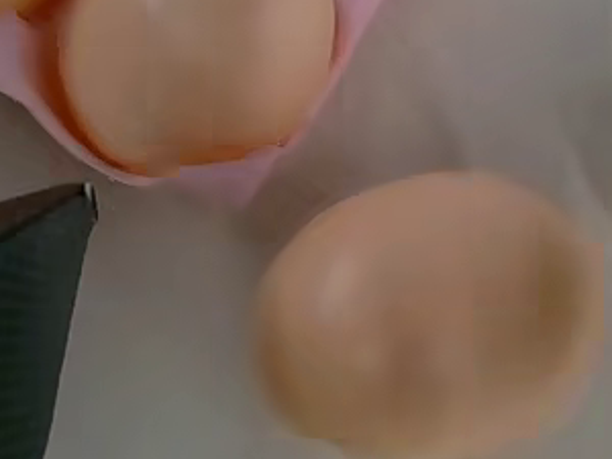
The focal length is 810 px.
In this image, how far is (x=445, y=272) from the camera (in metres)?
0.102

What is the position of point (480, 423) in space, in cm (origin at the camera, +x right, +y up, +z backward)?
(2.2, -2.4, -10.2)

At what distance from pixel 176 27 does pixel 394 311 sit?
0.050m

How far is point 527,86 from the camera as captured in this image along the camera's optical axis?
0.156 meters

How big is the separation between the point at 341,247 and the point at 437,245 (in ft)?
0.040

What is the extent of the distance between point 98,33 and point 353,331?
0.187 feet

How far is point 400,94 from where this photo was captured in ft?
0.498

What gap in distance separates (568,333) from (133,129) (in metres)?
0.066

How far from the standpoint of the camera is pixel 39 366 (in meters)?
0.085

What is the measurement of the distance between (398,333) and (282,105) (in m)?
0.039

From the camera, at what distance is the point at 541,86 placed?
0.156m

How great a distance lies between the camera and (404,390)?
9.9 cm

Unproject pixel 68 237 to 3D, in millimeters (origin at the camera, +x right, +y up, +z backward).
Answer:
(-27, -1, -92)

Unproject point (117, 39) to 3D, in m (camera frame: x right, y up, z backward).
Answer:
(-0.027, 0.027, -0.115)

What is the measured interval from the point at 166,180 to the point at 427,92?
0.057 m

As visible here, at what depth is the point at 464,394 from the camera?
0.329 feet

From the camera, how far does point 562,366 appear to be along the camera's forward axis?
104mm

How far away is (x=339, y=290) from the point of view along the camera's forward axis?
102 mm
